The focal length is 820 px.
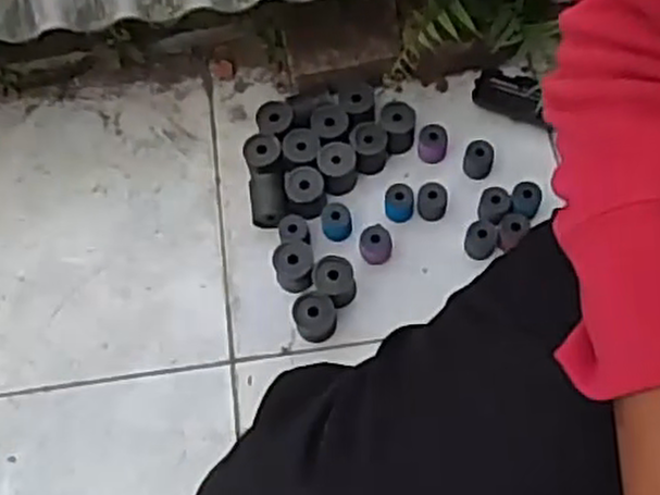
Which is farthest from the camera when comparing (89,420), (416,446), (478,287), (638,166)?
(89,420)

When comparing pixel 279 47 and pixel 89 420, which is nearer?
pixel 89 420

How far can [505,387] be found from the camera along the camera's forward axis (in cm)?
34.9

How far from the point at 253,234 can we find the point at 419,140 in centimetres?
22.1

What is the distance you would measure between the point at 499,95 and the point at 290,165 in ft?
0.893

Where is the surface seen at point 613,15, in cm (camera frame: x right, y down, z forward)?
(11.4, -9.3, 32.5)

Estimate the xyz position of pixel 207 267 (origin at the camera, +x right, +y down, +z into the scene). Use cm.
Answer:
(-13.9, 2.2, 93.2)

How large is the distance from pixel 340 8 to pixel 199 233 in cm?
34.0

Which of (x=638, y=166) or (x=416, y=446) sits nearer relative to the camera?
(x=638, y=166)

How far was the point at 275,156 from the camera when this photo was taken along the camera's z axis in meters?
0.931

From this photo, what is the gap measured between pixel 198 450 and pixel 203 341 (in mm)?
116

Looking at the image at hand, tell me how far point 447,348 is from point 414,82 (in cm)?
68.5

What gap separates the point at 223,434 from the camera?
2.836ft

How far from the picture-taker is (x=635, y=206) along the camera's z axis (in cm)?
29.2

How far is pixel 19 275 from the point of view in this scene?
3.086 ft

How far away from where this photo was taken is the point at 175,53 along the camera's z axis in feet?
3.432

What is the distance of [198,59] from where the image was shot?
1058 millimetres

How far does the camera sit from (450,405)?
354 mm

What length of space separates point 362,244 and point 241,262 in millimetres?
144

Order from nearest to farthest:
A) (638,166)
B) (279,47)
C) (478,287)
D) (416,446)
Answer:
1. (638,166)
2. (416,446)
3. (478,287)
4. (279,47)

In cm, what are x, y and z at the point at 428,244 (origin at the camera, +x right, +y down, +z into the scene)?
(11.4, -0.4, 94.0)

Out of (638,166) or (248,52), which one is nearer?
(638,166)

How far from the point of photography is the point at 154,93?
1030 mm
